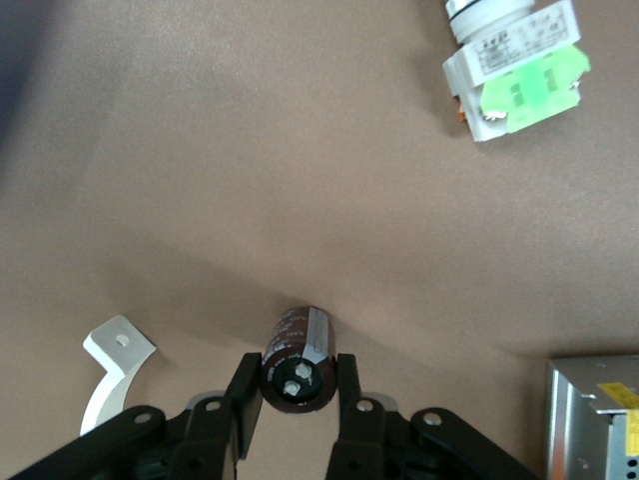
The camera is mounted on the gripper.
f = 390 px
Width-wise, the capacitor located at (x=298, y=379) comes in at 1.1 in.
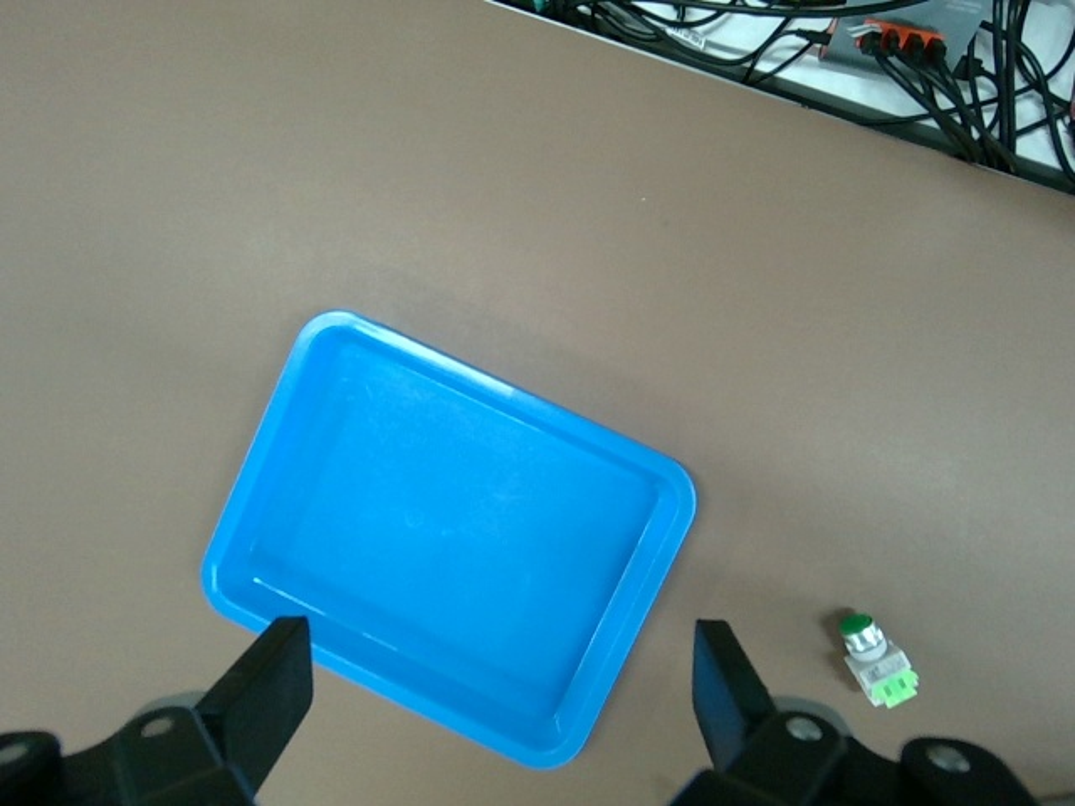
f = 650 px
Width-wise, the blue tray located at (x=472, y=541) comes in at 13.0 in.
